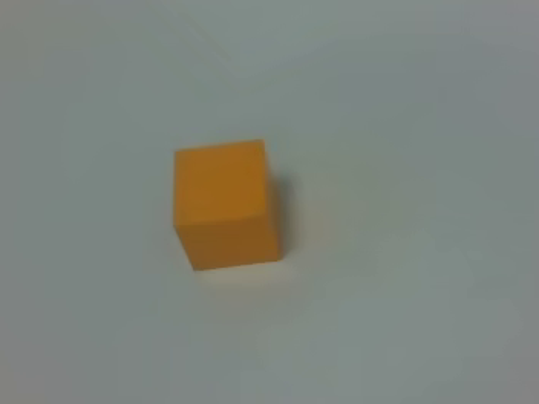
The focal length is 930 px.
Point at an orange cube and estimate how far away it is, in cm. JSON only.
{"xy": [225, 205], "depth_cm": 33.1}
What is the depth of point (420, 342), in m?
0.33
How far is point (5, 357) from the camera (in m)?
0.34
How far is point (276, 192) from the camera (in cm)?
37.7
